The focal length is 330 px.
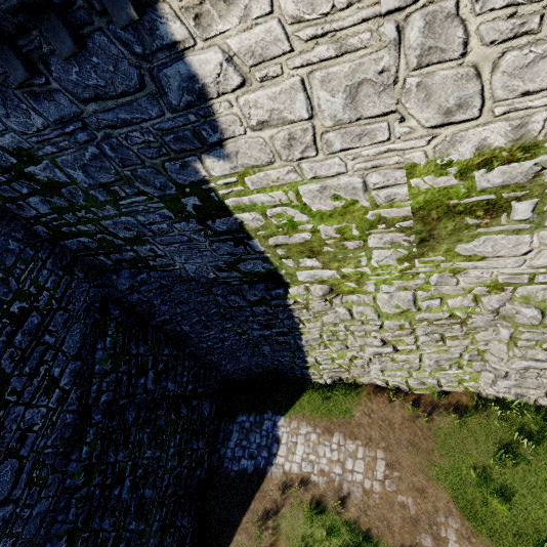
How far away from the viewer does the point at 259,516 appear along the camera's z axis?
440 inches

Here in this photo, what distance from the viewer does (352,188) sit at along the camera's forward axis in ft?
17.3

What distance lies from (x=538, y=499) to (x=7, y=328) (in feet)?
47.1

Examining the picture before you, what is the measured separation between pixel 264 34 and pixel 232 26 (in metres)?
0.36

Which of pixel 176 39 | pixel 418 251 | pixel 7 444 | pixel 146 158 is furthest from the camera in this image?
pixel 7 444

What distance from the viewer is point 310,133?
452 centimetres

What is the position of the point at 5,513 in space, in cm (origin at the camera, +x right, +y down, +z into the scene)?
(-638, 573, 799)

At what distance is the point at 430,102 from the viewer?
3.82m

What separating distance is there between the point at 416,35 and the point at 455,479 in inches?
442

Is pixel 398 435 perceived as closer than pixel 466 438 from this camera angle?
No

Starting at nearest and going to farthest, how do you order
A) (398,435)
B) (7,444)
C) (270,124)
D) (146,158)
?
(270,124) → (146,158) → (7,444) → (398,435)

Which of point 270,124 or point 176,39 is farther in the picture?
point 270,124

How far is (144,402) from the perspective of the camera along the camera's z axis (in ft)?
36.5

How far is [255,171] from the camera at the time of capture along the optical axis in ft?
17.5

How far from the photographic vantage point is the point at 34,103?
5023mm

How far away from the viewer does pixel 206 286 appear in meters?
9.66

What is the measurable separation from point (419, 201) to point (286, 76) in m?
2.82

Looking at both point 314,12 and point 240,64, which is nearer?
point 314,12

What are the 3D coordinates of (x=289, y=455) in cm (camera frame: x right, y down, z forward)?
(59, 650, 1176)

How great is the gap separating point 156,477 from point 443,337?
33.3 ft

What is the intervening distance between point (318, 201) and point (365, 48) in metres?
2.49

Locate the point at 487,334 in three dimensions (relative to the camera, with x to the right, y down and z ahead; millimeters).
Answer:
(5347, 1521, 8090)

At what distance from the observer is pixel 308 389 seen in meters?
12.7
